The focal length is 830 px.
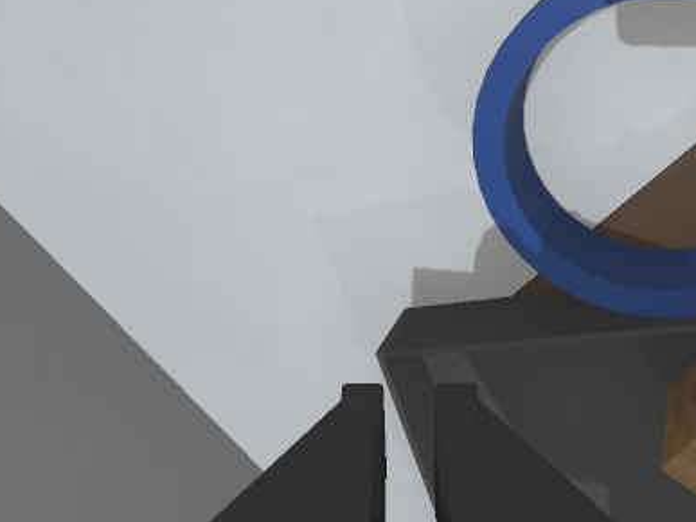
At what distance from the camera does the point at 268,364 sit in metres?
0.317

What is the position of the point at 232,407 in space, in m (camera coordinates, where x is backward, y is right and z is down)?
(-0.336, -0.046, 0.058)

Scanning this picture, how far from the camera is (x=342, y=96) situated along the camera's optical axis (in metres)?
0.252

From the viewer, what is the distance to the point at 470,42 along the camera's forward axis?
0.228 metres

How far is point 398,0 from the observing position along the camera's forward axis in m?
0.231

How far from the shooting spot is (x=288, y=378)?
12.47 inches

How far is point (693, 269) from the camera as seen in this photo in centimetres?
21.7

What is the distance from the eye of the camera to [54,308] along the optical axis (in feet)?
2.395

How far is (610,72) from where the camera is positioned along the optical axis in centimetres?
21.7

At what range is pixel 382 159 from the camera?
0.842ft
